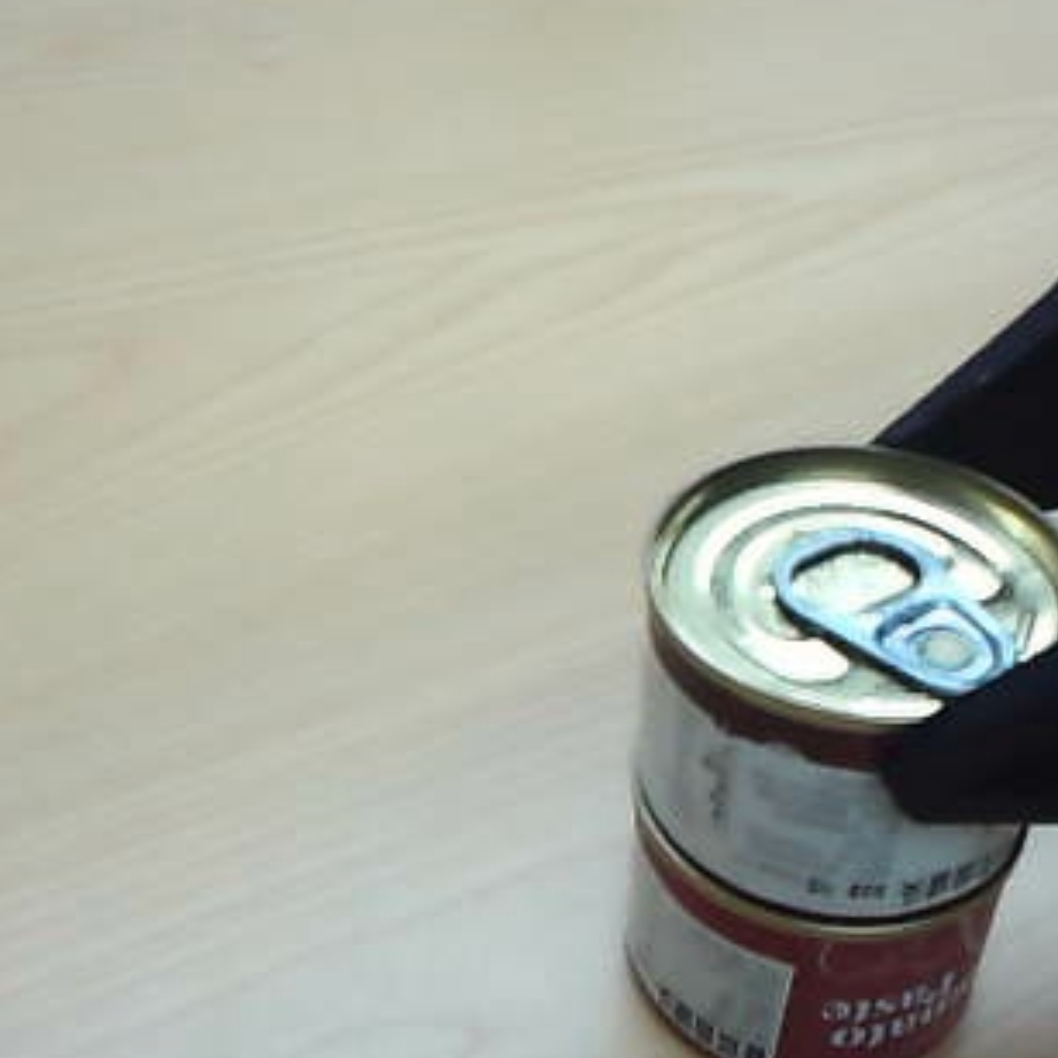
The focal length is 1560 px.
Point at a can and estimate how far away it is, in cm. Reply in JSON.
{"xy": [835, 587], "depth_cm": 18.9}
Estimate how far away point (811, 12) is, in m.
0.540
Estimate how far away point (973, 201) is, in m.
0.436
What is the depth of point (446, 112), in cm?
47.2
